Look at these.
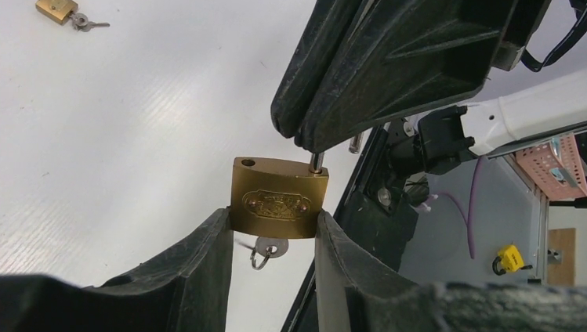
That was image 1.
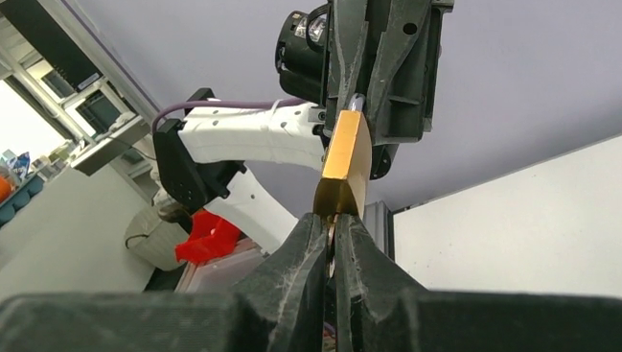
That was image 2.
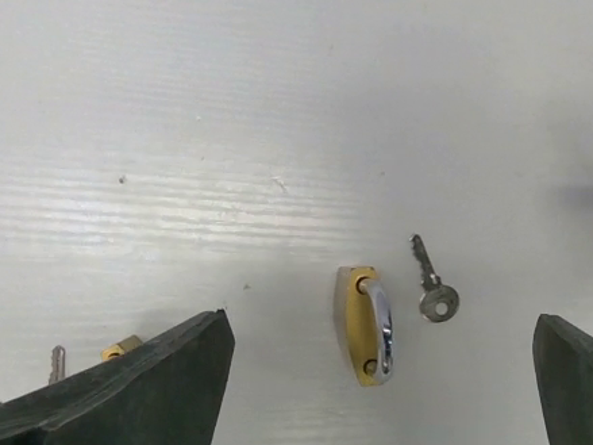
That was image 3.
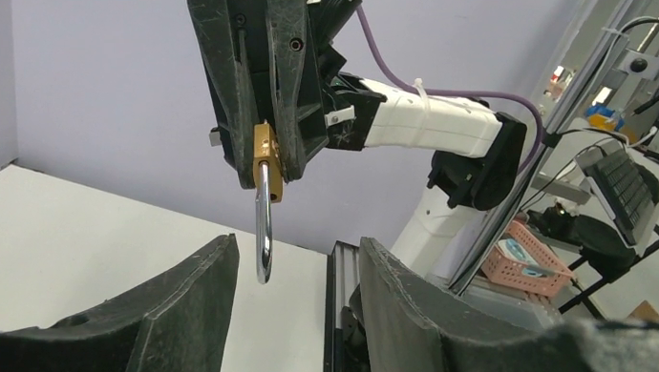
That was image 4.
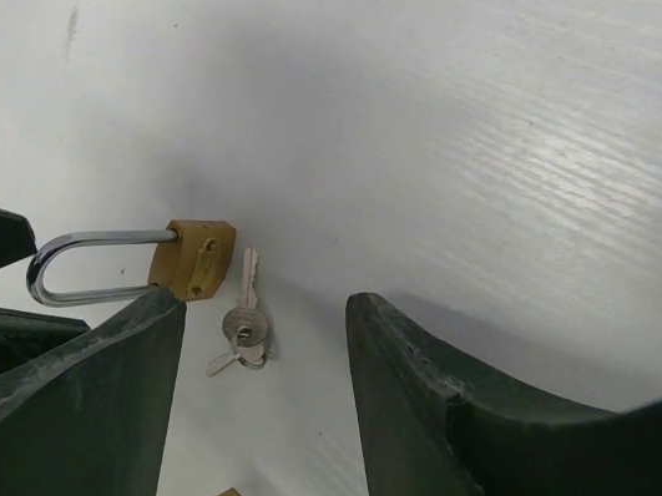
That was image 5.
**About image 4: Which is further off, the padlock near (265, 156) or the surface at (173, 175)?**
The surface at (173, 175)

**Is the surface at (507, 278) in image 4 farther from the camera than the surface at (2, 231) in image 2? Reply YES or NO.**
NO

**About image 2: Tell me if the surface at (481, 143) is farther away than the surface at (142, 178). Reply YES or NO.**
NO

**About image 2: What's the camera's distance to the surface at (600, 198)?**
60.9 centimeters

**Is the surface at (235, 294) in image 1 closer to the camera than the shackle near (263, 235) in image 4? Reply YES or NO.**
NO

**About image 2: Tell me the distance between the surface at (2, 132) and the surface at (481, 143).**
292.3 centimeters

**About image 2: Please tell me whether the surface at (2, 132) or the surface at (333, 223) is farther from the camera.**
The surface at (2, 132)

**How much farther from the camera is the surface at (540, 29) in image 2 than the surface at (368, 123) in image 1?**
51.8 centimeters

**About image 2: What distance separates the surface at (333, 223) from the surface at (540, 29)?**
67.9 centimeters

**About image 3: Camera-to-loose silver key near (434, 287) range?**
26.9 centimeters

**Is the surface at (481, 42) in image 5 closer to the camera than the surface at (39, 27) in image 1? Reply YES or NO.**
YES

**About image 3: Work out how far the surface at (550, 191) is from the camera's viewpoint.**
27.6 centimeters

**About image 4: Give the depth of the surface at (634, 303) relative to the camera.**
244.8 centimeters

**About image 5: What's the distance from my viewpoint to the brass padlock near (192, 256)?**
17.8 centimeters

